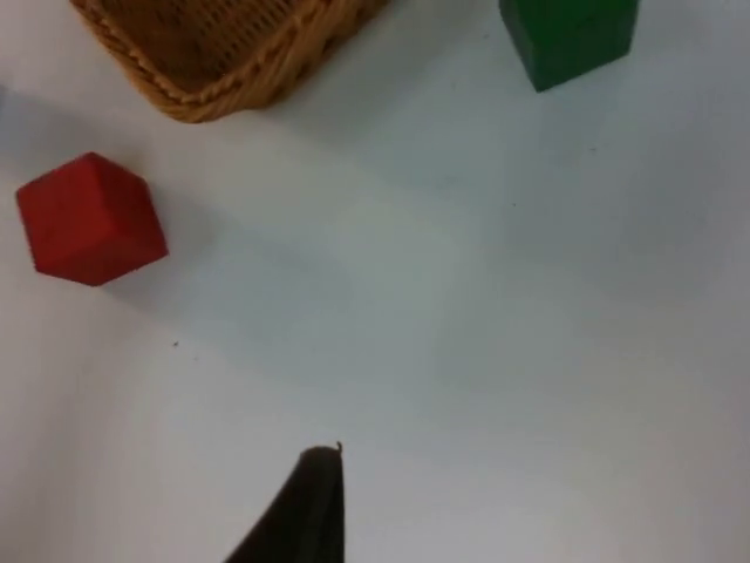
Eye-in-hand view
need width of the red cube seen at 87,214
0.067 metres.

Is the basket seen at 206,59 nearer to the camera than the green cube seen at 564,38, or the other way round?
The green cube.

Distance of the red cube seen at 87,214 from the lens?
0.359 metres.

